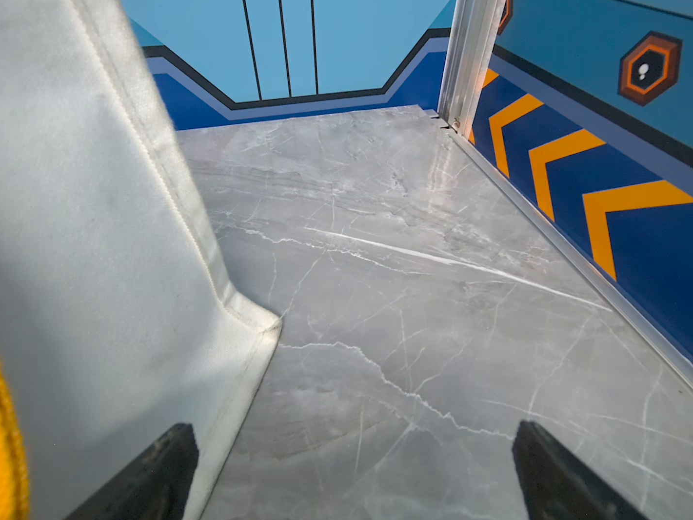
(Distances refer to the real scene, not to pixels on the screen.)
direct distance the spot at pixel (109, 273)–the spot at pixel (202, 376): 8.1 cm
the spot at pixel (202, 376) z distance from camera: 17.6 cm
deeper of the spot at pixel (101, 159) and the spot at pixel (407, 375): The spot at pixel (407, 375)
excess range of the spot at pixel (383, 145) relative to the spot at pixel (109, 273): 25.2 cm
dist the spot at pixel (101, 159) to the spot at pixel (324, 15): 36.1 cm
the spot at pixel (324, 15) depth (from camera): 37.7 cm
the spot at pixel (96, 137) camera depth: 10.7 cm
